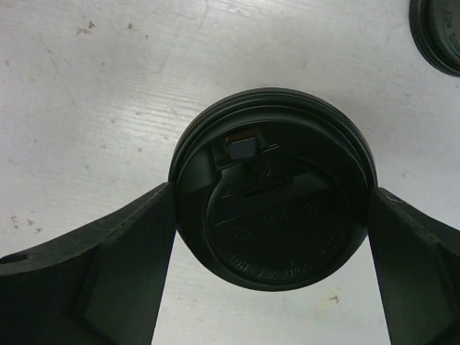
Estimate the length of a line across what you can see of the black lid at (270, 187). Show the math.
Actual span ≈ 8.4 cm
Edges: (251, 287), (289, 90)
Apparent span = √((289 − 251)² + (287 − 90)²) = 201 px
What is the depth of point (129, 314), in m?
0.098
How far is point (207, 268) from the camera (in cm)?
15.3
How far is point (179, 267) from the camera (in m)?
0.278
